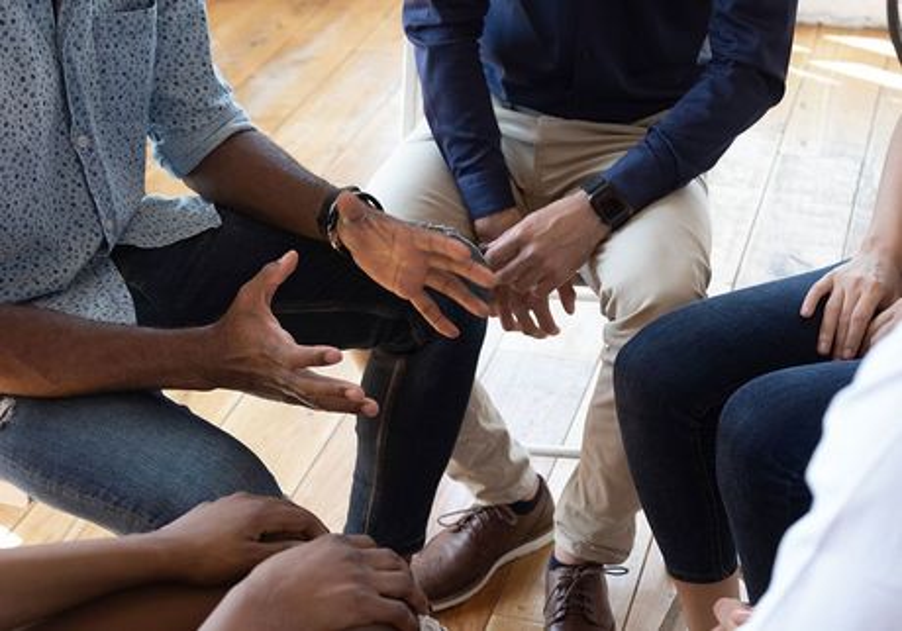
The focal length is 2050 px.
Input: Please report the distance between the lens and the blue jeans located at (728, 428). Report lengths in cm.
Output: Around 244.0 cm.
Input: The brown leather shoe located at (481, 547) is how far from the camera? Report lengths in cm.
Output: It's 302.9 cm away.
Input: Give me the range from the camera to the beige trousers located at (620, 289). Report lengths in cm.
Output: The beige trousers located at (620, 289) sits about 273.8 cm away.
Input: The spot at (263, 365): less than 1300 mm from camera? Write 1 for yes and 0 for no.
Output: 0
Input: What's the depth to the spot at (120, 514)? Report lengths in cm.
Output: 243.6 cm.
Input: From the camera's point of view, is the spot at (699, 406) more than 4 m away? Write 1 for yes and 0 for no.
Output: 0
